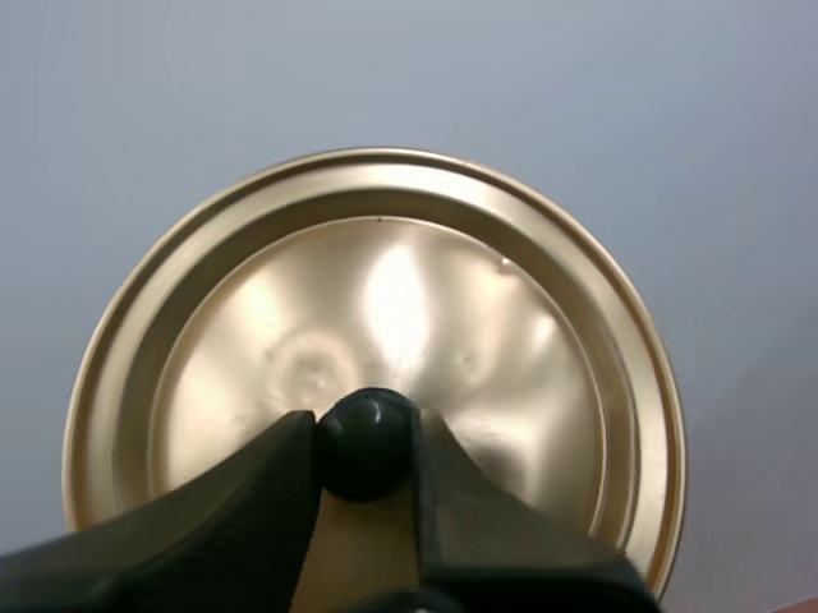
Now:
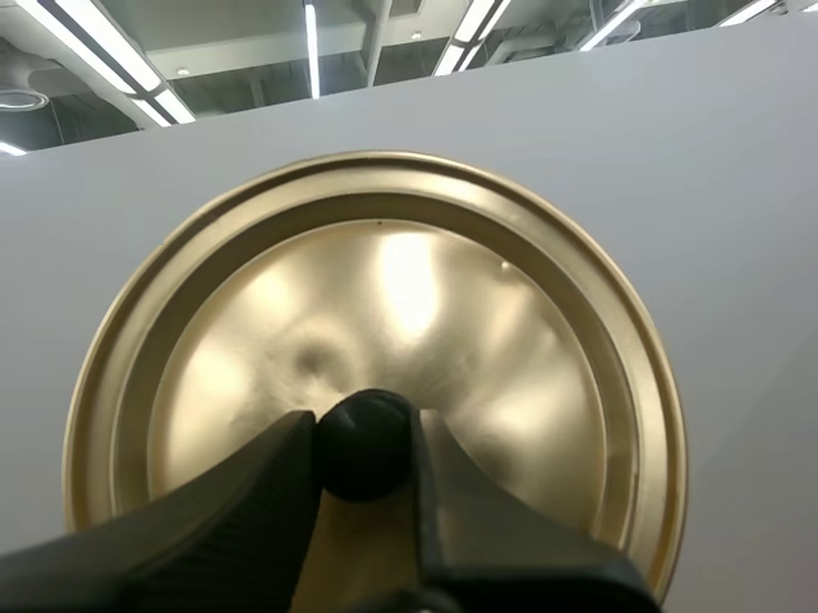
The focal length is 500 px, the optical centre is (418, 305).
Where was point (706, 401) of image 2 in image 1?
[800, 245]
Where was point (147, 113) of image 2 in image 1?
out of view
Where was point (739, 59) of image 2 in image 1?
out of view
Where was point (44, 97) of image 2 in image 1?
out of view
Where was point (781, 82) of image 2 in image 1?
out of view
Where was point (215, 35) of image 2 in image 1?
out of view
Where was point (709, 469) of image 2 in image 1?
[795, 323]
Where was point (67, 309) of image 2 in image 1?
[24, 183]
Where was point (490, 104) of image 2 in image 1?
out of view
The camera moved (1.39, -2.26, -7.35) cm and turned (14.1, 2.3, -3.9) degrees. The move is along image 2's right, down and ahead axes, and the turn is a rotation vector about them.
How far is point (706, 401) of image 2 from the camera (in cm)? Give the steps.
In image 1: (800, 245)
Lens distortion: small
Without the rotation = (800, 245) rotated by (-14.1, -2.3, 3.9) degrees = (771, 394)
Disparity in x = 771 - 706 = 65 px
Pixels from centre = 771 - 418 = 353 px
Depth = (focal length × move right - pixels from centre × move ahead) / disparity = (500 × 1.39 - 353 × (-7.35)) / 65 = (695 - (-2594.55)) / 65 = 3289.55 / 65 = 50.6 cm
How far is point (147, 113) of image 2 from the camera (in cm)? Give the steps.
In image 1: out of view, so can't triangulate
Depth by eye ≈ 226.0 cm
